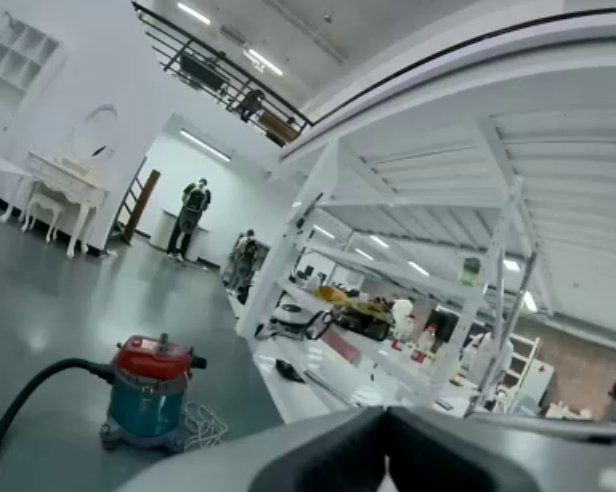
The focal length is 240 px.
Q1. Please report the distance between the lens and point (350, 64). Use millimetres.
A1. The depth is 5528 mm.

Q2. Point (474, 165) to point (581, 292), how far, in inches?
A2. Straight line: 138.1 in.

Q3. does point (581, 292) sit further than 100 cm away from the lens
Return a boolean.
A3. true

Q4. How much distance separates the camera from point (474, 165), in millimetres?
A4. 2043 mm, roughly.

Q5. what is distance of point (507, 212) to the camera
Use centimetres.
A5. It's roughly 77.8 cm from the lens.

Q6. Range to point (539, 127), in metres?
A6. Close to 1.224 m.

